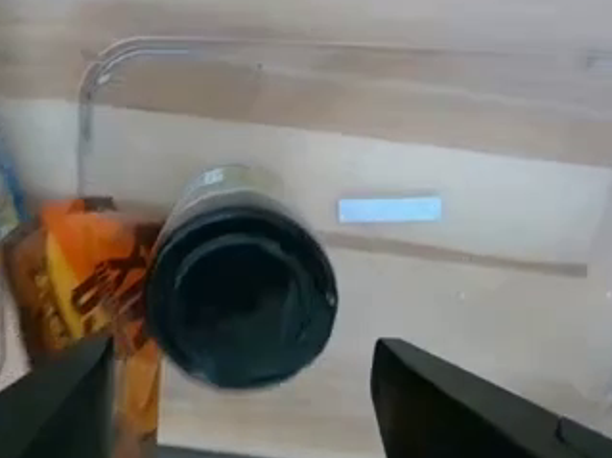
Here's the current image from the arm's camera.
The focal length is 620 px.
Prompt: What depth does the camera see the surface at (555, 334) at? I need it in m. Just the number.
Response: 0.278

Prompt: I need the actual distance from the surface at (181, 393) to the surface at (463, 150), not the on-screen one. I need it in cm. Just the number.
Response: 15.1

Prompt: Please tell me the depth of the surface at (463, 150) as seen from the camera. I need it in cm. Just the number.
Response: 25.6

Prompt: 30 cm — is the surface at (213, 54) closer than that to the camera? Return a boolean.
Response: true

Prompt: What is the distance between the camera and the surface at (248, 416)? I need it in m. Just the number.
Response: 0.267

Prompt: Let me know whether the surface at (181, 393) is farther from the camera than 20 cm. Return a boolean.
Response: true

